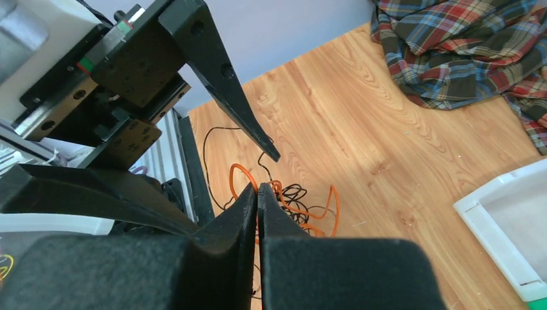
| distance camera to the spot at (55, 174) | 0.13m. |
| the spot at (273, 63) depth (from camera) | 0.67m. |
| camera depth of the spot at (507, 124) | 0.42m. |
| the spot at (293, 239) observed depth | 0.03m. |
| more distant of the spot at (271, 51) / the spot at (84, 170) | The spot at (271, 51). |
